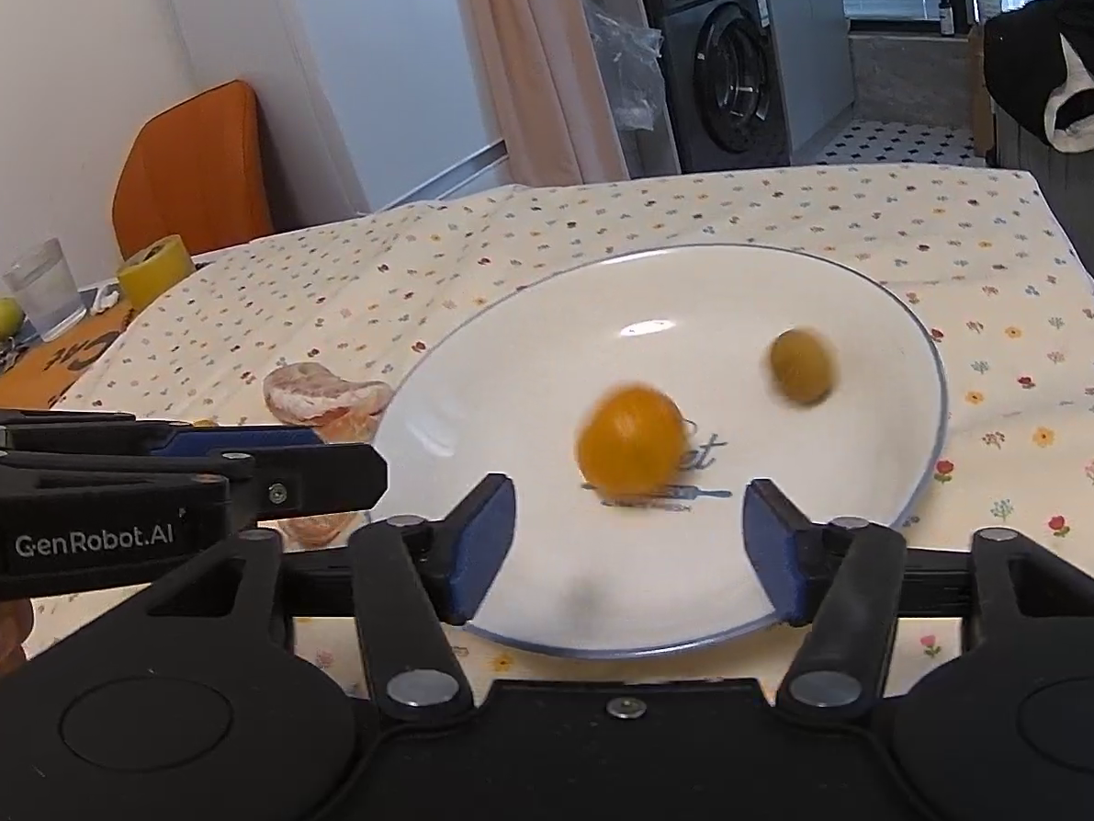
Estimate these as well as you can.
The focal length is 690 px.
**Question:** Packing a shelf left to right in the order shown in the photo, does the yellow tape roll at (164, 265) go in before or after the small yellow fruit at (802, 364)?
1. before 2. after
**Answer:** 1.

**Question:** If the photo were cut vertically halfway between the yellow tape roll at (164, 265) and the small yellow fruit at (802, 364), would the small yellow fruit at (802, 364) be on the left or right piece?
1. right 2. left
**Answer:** 1.

